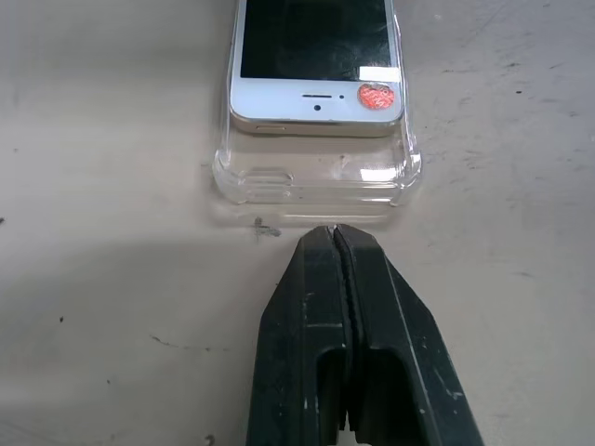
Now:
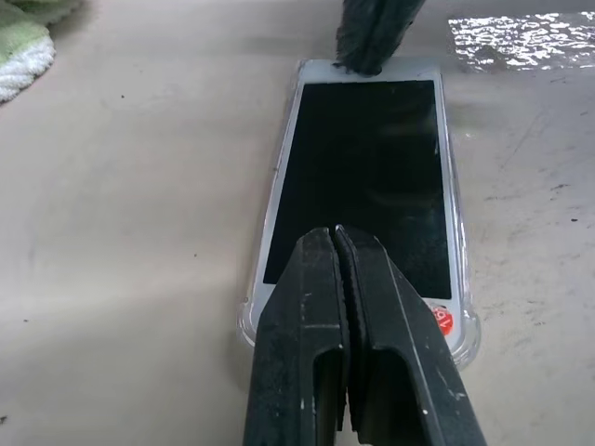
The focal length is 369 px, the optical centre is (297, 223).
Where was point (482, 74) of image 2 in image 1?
out of view
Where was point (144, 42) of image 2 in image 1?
out of view
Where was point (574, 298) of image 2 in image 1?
[506, 151]
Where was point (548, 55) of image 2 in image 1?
out of view
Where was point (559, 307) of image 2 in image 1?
[492, 157]
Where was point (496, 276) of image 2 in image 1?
[443, 131]
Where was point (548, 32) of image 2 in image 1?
out of view
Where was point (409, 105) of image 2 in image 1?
out of view
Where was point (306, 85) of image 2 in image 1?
out of view
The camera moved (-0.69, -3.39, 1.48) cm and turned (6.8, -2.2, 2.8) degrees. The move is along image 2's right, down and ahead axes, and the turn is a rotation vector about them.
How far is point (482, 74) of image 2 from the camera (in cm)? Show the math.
In image 1: out of view, so can't triangulate
Estimated depth ≈ 15.6 cm
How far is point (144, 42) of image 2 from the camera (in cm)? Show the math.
In image 1: out of view, so can't triangulate
Estimated depth ≈ 18.4 cm
